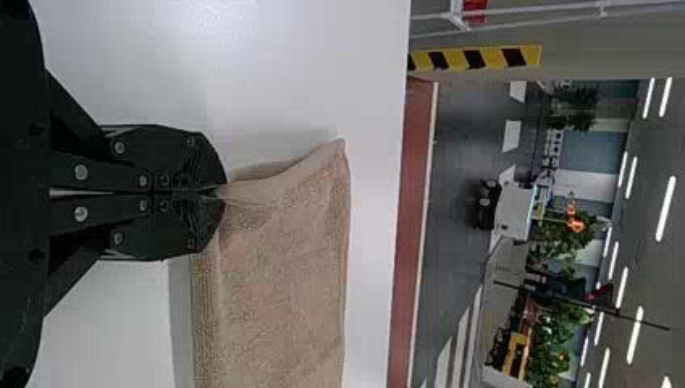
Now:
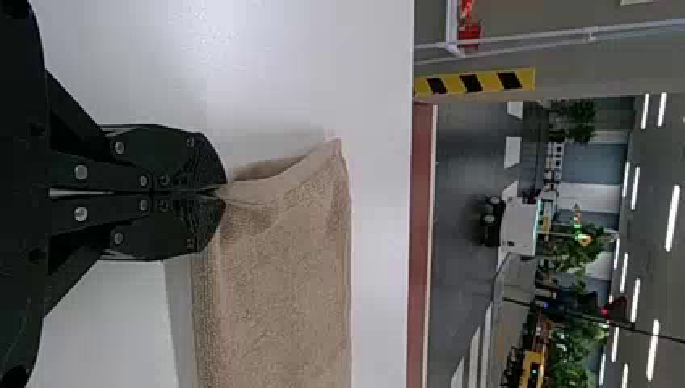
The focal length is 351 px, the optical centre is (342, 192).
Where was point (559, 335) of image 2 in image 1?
[545, 318]
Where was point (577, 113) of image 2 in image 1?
[579, 100]
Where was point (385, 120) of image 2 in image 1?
[373, 72]
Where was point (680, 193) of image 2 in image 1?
[676, 183]
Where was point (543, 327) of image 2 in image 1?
[531, 310]
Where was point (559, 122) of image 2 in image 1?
[561, 108]
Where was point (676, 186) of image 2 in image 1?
[672, 177]
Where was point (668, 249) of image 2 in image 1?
[658, 239]
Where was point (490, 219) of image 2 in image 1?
[485, 202]
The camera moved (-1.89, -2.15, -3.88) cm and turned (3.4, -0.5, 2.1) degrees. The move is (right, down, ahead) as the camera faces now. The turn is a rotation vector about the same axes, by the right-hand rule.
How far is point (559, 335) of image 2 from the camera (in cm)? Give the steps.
Same point in image 1: (545, 318)
Lens distortion: small
Corrected for the turn = (545, 318) rotated by (-3.4, 0.5, -2.1) degrees = (559, 335)
Shift in x = 559 − 559 = 0 px, too small to triangulate
Estimated depth ≈ 1150.3 cm
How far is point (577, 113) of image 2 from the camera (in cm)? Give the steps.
Same point in image 1: (579, 100)
Lens distortion: small
Corrected for the turn = (579, 100) rotated by (-3.4, 0.5, -2.1) degrees = (577, 113)
Shift in x = 577 − 577 = 0 px, too small to triangulate
Estimated depth ≈ 1241.7 cm
